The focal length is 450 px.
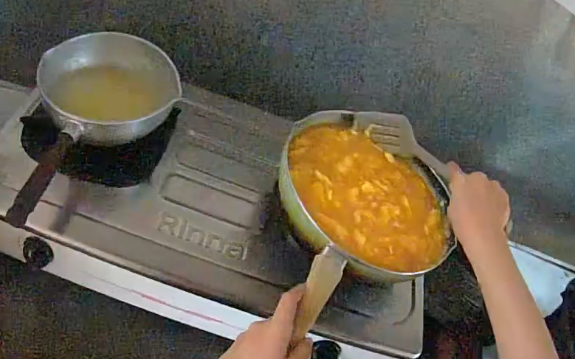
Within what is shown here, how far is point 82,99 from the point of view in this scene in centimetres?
62.1

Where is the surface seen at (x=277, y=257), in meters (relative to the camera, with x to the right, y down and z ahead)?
(-0.013, 0.109, 0.630)

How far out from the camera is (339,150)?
2.272 feet

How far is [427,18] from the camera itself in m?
0.793

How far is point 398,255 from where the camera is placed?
1.949ft

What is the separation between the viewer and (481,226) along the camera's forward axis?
49.8 centimetres

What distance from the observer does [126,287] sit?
56.1cm

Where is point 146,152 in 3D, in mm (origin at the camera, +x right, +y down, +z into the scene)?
(-202, -40, 627)

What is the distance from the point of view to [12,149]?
1.880 feet

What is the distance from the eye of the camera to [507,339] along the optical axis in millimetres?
405

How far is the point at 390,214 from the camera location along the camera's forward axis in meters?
0.640
